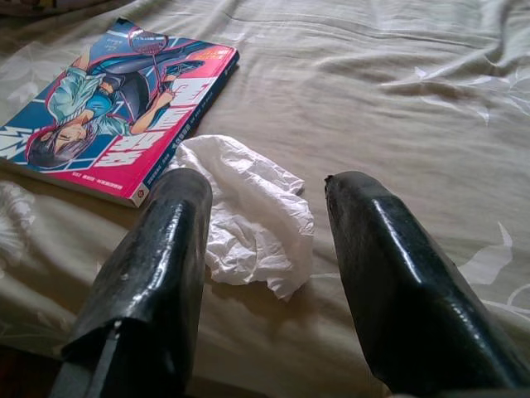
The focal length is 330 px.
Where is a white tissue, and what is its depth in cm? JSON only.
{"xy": [260, 238], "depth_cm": 22.6}
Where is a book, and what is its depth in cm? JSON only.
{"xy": [102, 132], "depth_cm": 29.1}
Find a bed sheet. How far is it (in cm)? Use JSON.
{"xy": [407, 93], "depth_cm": 33.5}
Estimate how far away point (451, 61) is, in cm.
36.4
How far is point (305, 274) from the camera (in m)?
0.22
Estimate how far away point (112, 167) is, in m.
0.27
